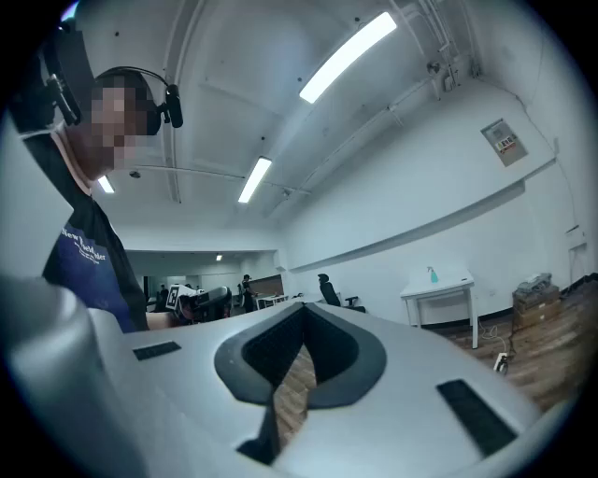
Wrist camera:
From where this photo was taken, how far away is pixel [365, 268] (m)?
2.28
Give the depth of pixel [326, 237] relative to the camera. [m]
2.82
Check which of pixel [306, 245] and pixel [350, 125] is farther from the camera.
pixel [306, 245]
